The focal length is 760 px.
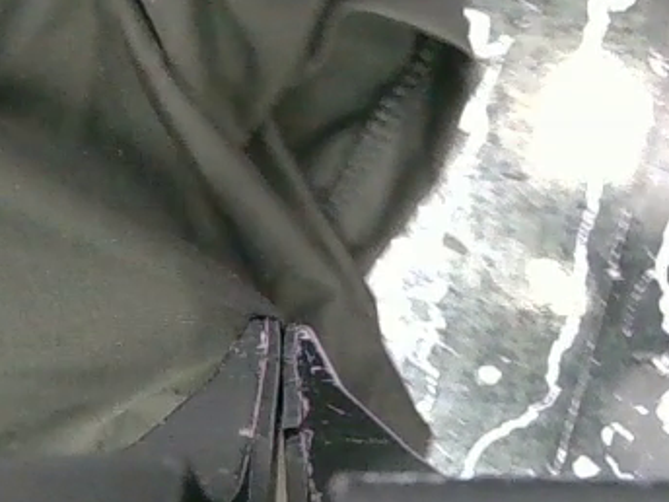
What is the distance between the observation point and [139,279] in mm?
184

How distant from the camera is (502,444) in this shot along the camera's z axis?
224 millimetres

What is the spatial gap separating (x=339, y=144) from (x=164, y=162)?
0.137ft

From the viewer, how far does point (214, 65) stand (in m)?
0.17

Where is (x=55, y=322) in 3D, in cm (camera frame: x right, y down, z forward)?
(-6.9, 1.8, 18.5)

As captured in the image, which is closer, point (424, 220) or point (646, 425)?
point (424, 220)

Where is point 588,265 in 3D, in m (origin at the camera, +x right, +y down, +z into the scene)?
(0.068, 0.004, 0.206)

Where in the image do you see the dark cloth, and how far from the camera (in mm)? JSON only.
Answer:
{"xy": [20, 100], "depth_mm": 166}

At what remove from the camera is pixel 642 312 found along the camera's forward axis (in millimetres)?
215

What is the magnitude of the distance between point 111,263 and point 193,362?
3.3cm

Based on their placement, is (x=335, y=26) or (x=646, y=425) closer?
(x=335, y=26)

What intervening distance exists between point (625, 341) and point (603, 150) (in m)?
0.06

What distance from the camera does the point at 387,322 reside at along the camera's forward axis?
20.3 centimetres

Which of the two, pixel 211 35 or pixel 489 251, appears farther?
pixel 489 251

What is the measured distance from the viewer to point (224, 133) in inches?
6.88

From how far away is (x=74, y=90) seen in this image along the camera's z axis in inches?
6.56

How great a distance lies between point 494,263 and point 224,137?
3.09 inches

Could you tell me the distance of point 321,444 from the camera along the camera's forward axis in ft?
0.29
